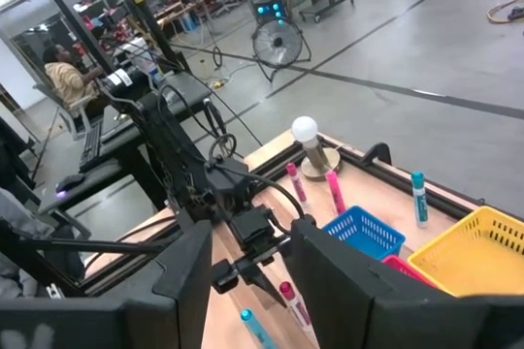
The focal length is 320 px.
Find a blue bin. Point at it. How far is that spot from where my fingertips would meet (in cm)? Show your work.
Where the fingertips would meet: at (251, 229), depth ≈ 10.9 cm
Blue bin: at (364, 233), depth ≈ 58.2 cm
Ahead = object depth − fingertip depth = 58.2 − 10.9 = 47.3 cm
Right of the fingertips ≈ 25.5 cm
Down from the fingertips ≈ 8.8 cm
Straight-line distance = √(ahead² + right² + down²) = √(47.3² + 25.5² + 8.8²) = 54.5 cm
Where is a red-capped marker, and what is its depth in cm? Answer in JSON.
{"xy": [291, 301], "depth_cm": 45.5}
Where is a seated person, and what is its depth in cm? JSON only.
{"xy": [69, 82], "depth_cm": 322.6}
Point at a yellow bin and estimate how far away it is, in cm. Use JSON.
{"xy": [478, 245], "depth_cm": 48.1}
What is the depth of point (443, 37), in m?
2.71
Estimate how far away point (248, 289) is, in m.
0.60
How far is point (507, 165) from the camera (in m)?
1.54
